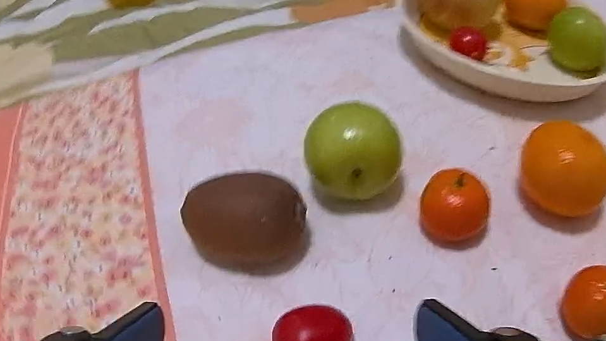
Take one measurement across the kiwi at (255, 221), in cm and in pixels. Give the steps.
Actual size ≈ 6.3 cm
Edge pixels: (182, 221), (305, 221)
Size in pixels = 305 - 182 = 123 px
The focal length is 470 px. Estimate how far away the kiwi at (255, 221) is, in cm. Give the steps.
Depth = focal length × actual size / size in pixels = 470 × 6.3 / 123 = 24.1 cm
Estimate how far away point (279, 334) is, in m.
0.200
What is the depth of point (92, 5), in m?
0.862
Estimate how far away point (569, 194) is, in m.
0.224
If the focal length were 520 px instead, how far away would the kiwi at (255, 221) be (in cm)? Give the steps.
Depth = focal length × actual size / size in pixels = 520 × 6.3 / 123 = 26.6 cm
